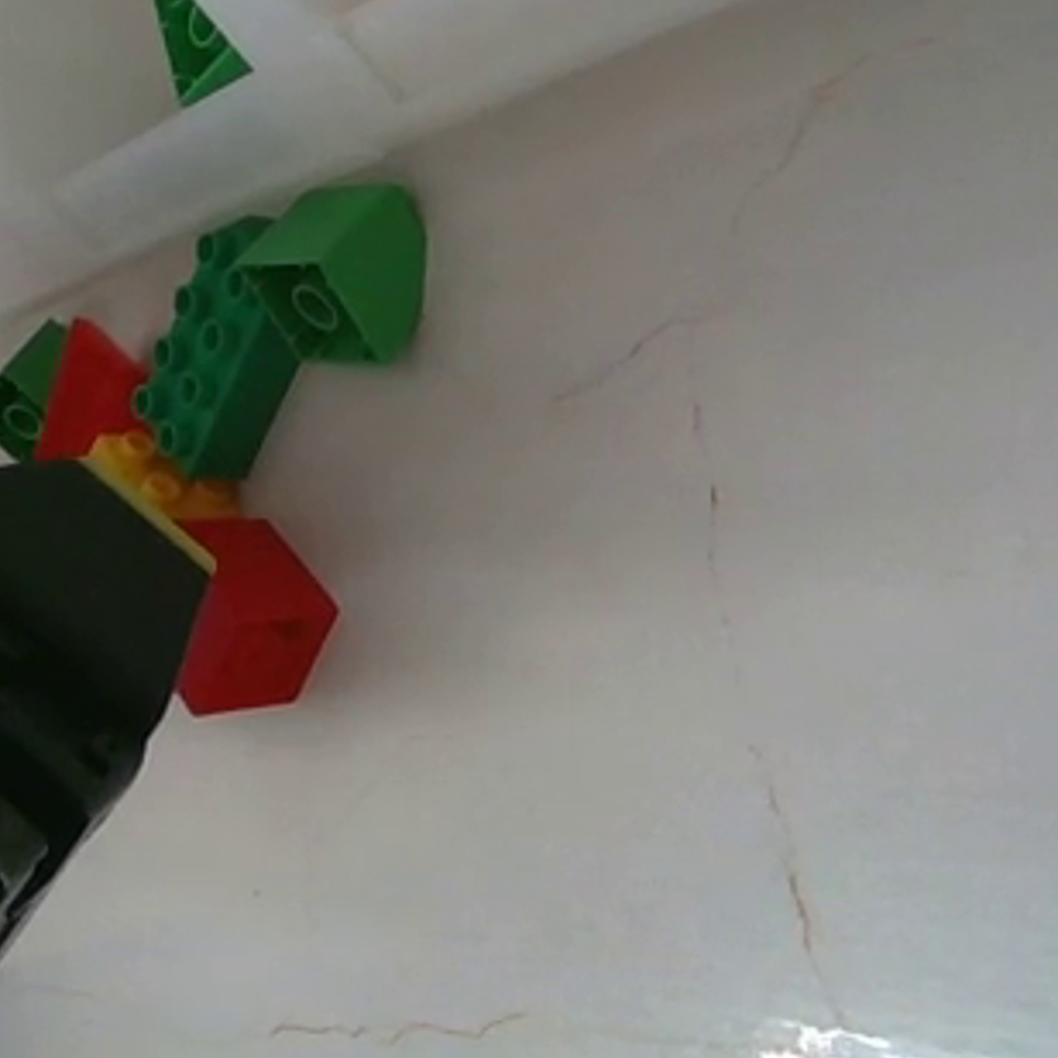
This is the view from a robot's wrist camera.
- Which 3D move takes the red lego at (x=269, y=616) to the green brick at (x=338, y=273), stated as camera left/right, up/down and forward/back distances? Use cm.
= right 1.8, up 7.9, back 2.9
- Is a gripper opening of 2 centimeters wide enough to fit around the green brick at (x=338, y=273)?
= No.
